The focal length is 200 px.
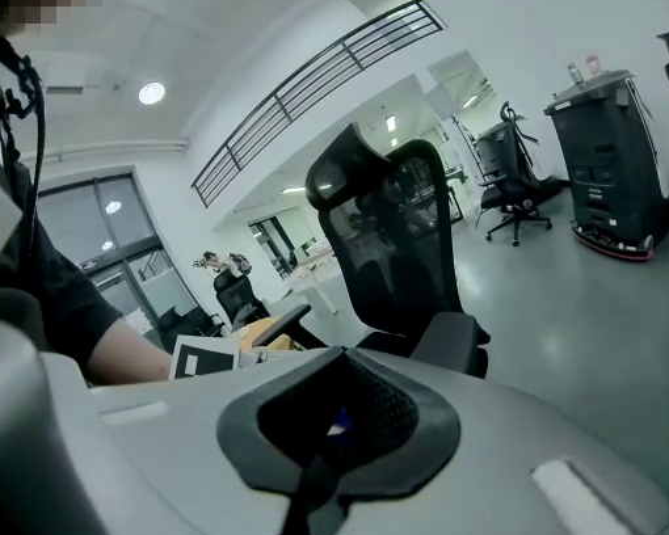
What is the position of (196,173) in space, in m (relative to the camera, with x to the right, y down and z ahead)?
(-3.490, -2.260, 4.100)

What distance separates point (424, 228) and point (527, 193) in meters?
1.761

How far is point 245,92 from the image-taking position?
9.603 feet

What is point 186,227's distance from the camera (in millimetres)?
3929

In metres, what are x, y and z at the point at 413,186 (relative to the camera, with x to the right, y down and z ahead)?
(0.185, -0.187, 0.418)

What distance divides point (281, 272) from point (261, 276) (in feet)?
2.949

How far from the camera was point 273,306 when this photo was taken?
466.6 centimetres

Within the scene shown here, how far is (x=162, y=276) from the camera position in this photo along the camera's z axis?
11.387 ft

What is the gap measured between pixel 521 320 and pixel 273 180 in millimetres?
4485

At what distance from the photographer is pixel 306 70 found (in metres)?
2.484

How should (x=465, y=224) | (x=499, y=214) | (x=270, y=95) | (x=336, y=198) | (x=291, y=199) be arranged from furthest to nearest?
(x=291, y=199)
(x=270, y=95)
(x=465, y=224)
(x=499, y=214)
(x=336, y=198)

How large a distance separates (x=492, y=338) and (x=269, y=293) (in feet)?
17.002

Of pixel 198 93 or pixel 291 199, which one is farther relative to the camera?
pixel 291 199

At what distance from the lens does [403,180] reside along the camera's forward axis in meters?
0.430

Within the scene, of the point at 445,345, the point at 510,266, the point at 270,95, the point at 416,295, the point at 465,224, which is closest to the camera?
the point at 445,345

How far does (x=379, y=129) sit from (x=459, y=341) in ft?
16.803

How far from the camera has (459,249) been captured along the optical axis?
2.017m

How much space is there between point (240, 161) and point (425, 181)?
4.381 m

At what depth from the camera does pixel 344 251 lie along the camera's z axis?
72.9cm

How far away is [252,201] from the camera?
14.724 feet

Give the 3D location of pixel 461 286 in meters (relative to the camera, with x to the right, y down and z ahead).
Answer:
(1.075, 0.178, 1.510)

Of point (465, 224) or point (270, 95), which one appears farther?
point (270, 95)
